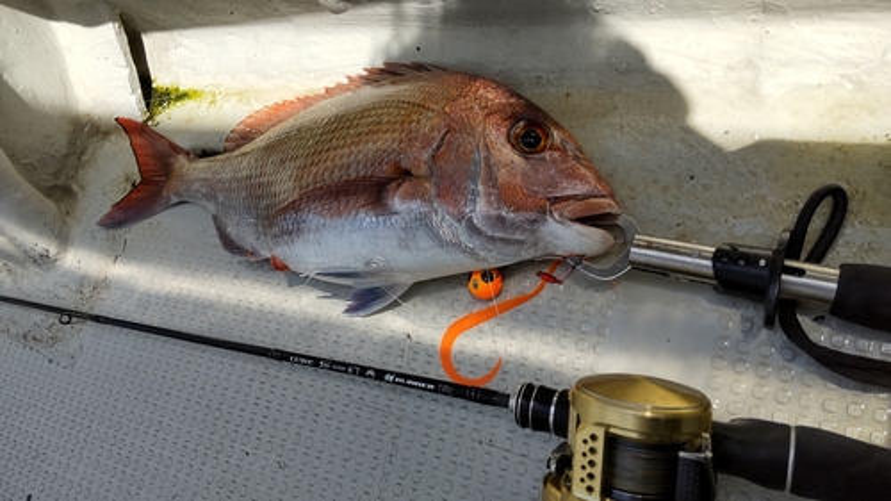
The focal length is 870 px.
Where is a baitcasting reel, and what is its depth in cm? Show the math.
Pixel: (633, 443)
Endpoints: (551, 453), (708, 434)
Size in the image = sqrt((708 - 551)^2 + (453 - 434)^2) = 158 px
Actual size ≈ 10.0 cm
Distance from the camera = focal length * actual size / size in the image = 870 * 10.0 / 158 = 55.1 cm
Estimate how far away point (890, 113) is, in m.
0.670
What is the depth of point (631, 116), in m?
0.753
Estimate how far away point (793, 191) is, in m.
0.682
